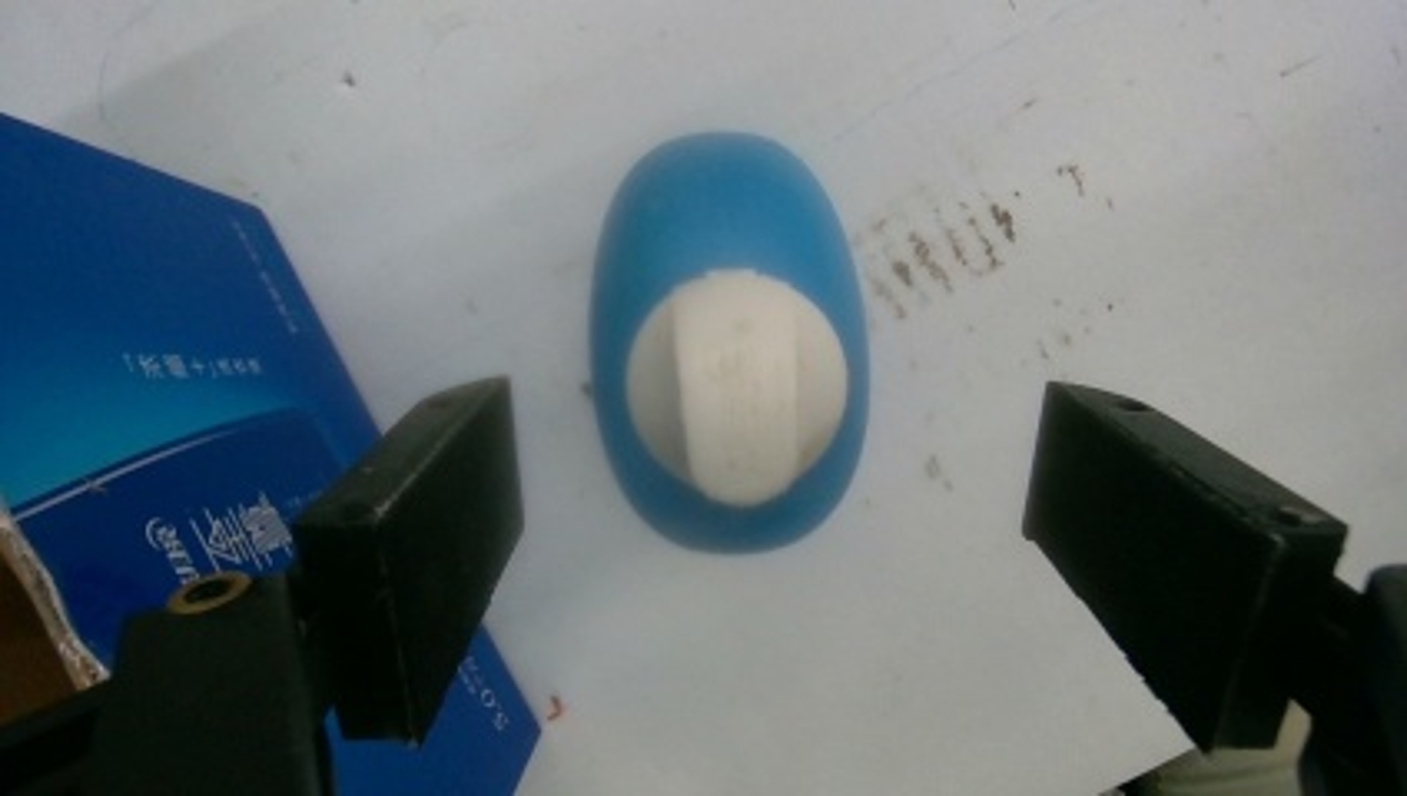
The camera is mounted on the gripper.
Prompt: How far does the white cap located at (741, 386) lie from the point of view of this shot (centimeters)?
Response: 9.7 cm

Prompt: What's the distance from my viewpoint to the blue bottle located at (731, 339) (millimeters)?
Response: 99 mm

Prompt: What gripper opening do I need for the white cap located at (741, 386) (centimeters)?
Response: 3.2 cm

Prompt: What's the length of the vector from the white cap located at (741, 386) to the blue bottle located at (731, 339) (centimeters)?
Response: 0.7 cm

